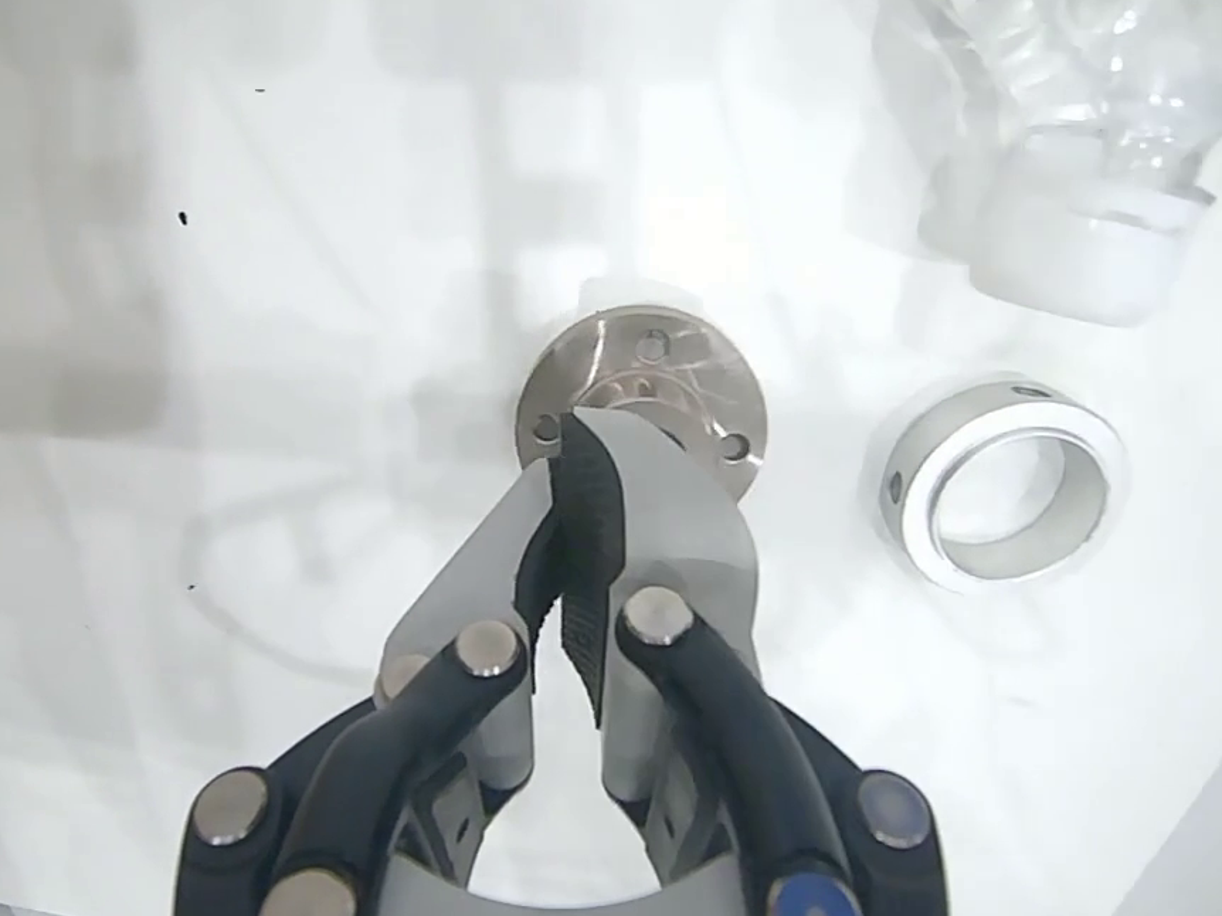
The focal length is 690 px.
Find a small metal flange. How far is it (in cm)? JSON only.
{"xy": [684, 382], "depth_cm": 15.4}
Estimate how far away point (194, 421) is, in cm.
17.1
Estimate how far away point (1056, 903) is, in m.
0.223
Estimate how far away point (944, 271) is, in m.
0.145
